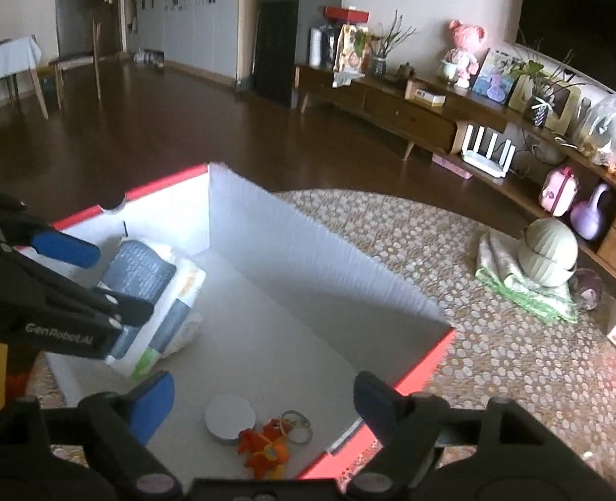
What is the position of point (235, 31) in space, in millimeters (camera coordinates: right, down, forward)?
(-516, -1766, 2551)

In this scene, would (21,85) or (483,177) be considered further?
(21,85)

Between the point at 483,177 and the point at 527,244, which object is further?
the point at 483,177

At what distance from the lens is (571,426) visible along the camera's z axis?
0.917 ft

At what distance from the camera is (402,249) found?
1.537 ft

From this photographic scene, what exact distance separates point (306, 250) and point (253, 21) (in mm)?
2888

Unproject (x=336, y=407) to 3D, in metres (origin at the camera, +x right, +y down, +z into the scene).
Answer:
(0.025, 0.125, 0.280)

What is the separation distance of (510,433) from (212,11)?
136.52 inches

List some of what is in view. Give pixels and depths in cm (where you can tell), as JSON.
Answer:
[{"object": "packet", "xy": [144, 275]}, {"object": "disc", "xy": [229, 418], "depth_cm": 25.1}, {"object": "toy", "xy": [266, 451], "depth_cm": 22.6}, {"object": "woven cloth", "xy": [495, 374], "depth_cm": 32.7}]

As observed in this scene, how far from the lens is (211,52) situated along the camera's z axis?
290.7cm

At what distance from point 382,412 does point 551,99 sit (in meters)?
1.889

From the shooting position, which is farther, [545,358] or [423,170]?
[423,170]

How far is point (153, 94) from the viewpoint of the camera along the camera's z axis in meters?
2.738

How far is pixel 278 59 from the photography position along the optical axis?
92.34 inches

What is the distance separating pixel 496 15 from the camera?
1.441m

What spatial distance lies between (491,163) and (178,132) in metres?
1.748

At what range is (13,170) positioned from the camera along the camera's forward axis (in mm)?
1668

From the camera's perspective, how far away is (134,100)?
262.0 centimetres
